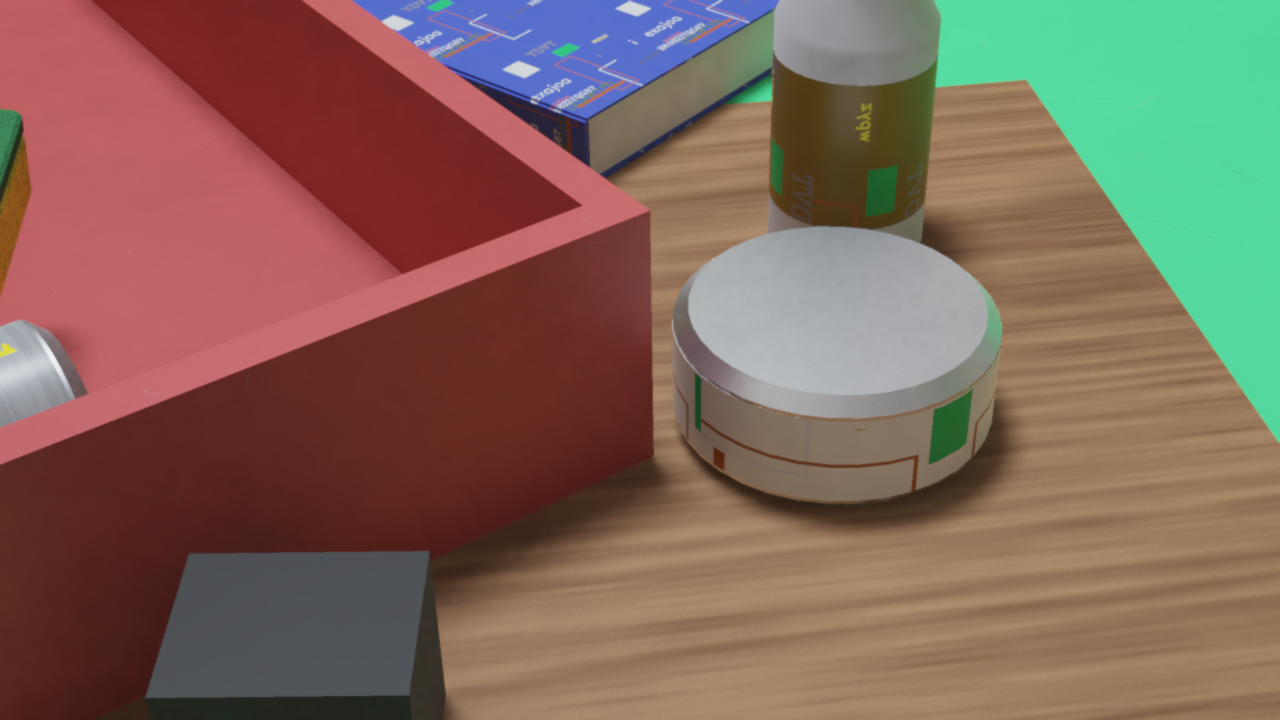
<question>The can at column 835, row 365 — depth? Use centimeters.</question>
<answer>44.0</answer>
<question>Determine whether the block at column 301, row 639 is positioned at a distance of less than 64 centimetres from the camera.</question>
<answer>Yep</answer>
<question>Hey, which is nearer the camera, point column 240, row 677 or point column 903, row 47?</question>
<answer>point column 240, row 677</answer>
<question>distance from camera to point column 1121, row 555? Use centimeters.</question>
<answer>43.4</answer>
